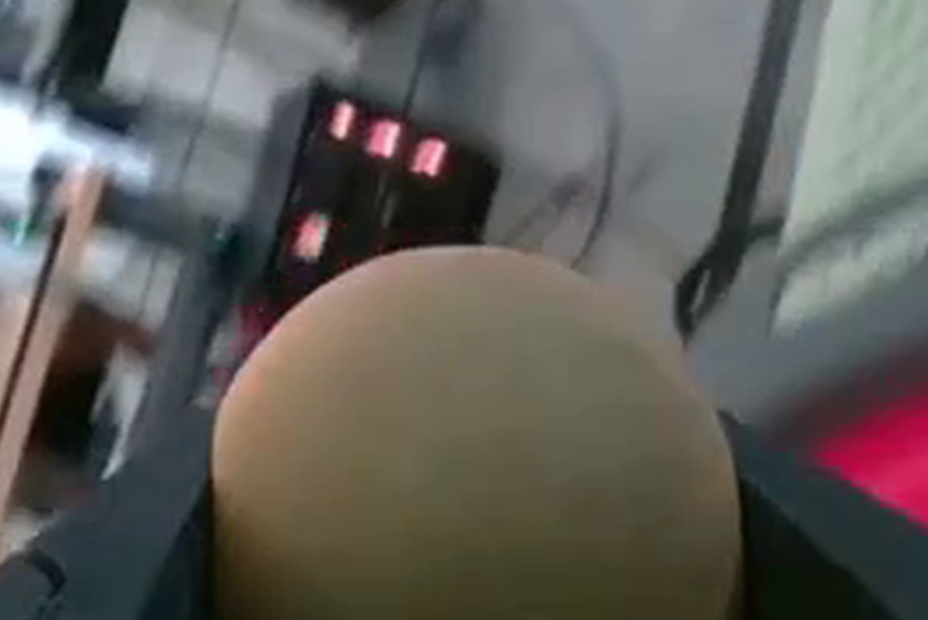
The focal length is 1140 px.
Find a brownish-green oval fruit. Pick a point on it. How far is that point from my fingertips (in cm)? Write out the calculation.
Where the fingertips would meet: at (460, 450), depth ≈ 11.0 cm
Brownish-green oval fruit: at (474, 474), depth ≈ 7.9 cm
Forward = object depth − fingertip depth = 7.9 − 11.0 = -3.1 cm
Right of the fingertips ≈ -0.2 cm
Down from the fingertips ≈ -0.4 cm
Distance = √(forward² + right² + down²) = √((-3.1)² + (-0.2)² + (-0.4)²) = 3.1 cm
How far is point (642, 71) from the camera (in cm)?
221.9
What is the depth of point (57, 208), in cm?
258.2
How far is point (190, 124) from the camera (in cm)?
327.5
